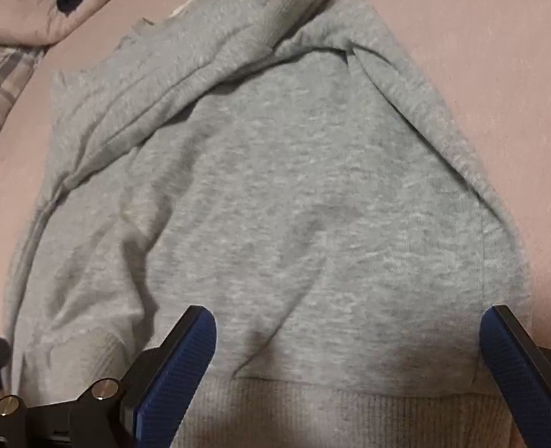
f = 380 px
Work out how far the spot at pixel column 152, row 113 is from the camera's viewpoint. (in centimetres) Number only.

24.3

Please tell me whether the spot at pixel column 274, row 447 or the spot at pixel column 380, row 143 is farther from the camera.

spot at pixel column 380, row 143

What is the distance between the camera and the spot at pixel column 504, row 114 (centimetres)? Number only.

13.5

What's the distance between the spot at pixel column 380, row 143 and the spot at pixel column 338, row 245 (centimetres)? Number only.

4.5

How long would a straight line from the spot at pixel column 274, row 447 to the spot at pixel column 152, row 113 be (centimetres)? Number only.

21.0

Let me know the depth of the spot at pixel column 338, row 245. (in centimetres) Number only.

14.3

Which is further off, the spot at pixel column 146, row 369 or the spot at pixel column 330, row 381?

spot at pixel column 330, row 381

